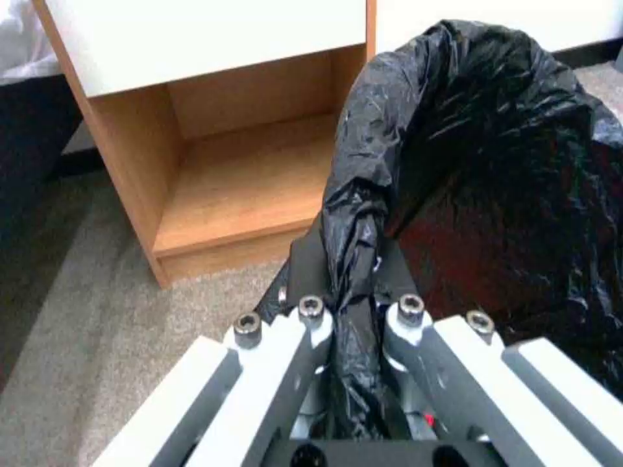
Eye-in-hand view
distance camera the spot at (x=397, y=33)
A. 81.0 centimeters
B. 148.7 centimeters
A
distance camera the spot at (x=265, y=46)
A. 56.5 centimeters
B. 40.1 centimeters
B
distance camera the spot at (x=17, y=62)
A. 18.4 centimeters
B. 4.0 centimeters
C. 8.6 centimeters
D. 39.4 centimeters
D
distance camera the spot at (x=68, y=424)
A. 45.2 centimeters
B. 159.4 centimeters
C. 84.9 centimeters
A
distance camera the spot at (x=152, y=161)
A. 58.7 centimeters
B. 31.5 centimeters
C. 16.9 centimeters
A
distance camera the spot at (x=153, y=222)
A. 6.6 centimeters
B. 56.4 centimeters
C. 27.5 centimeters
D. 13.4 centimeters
B
